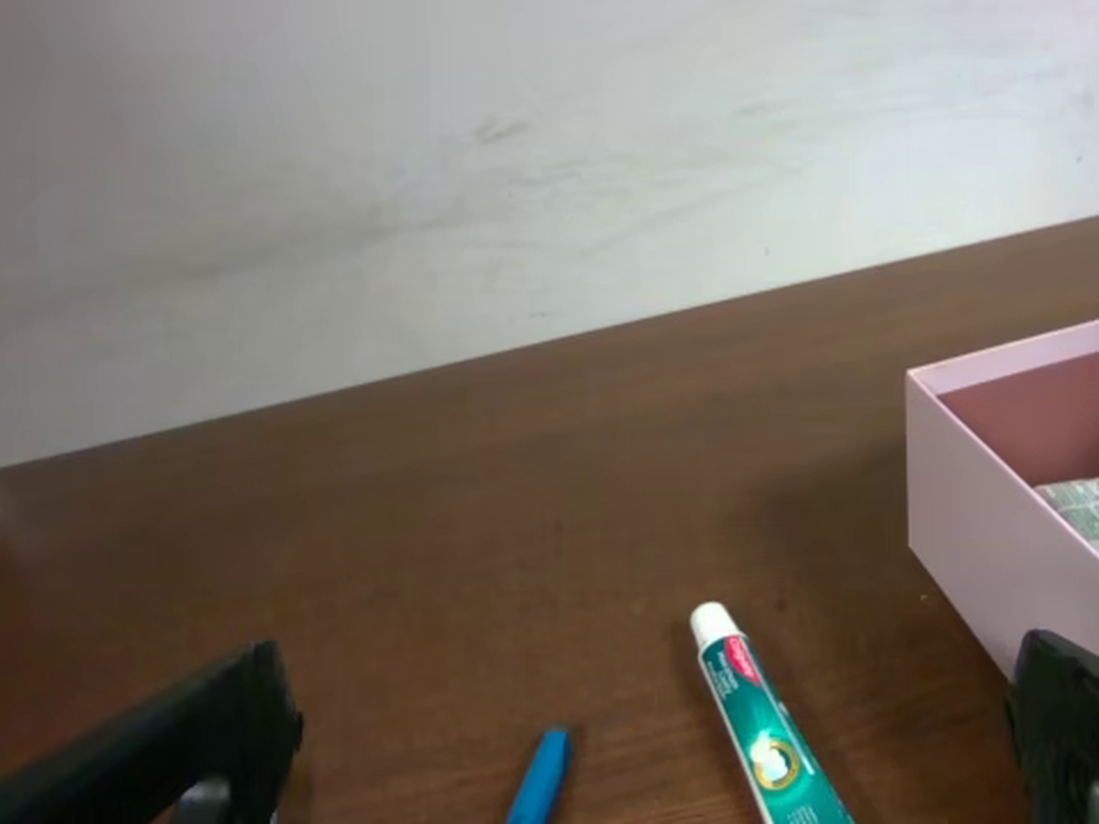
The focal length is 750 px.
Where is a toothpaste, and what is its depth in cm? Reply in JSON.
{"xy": [804, 790], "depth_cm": 23.3}
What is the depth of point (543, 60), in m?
0.51
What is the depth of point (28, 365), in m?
0.58
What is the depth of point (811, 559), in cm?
34.6
